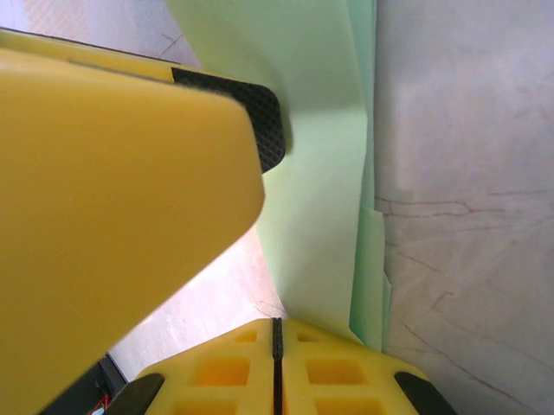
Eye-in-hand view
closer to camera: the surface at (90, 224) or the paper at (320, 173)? the surface at (90, 224)
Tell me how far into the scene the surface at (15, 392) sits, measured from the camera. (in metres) 0.028 m
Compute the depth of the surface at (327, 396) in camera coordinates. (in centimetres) 5.6 cm
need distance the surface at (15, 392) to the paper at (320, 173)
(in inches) 2.2 in
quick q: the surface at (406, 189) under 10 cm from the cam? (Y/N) Y
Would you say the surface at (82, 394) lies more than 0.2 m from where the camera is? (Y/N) Y
